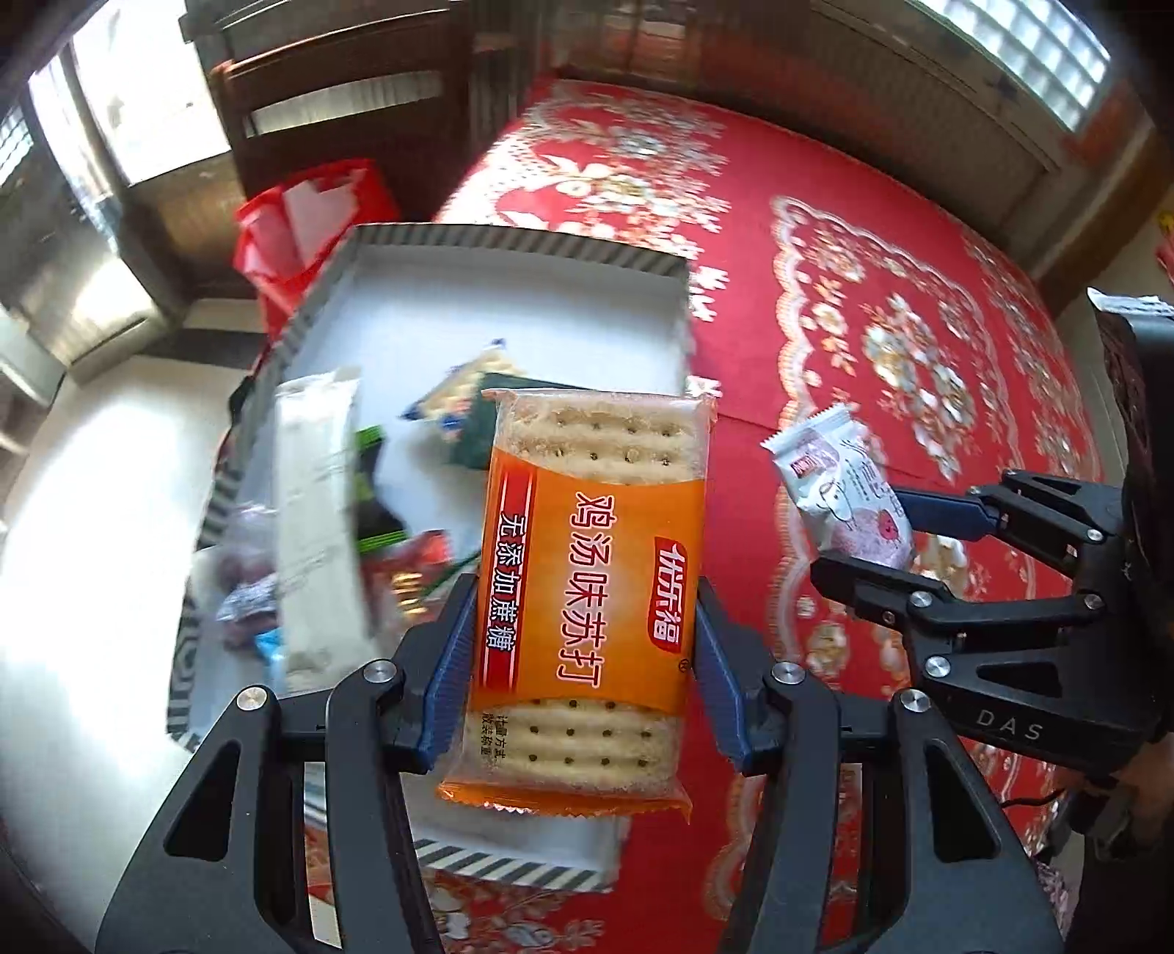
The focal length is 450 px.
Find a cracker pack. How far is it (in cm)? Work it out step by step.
Position in the image: (587, 587)
Endpoints: (478, 597), (694, 610)
Span in pixels = sqrt((694 - 478)^2 + (610 - 597)^2) = 216 px
Actual span ≈ 5.3 cm
Distance = focal length * actual span / span in pixels = 450 * 5.3 / 216 = 11.0 cm
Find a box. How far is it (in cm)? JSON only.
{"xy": [513, 245], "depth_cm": 25.6}
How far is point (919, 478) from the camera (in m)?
0.250
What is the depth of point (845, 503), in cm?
14.8
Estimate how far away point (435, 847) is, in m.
0.138
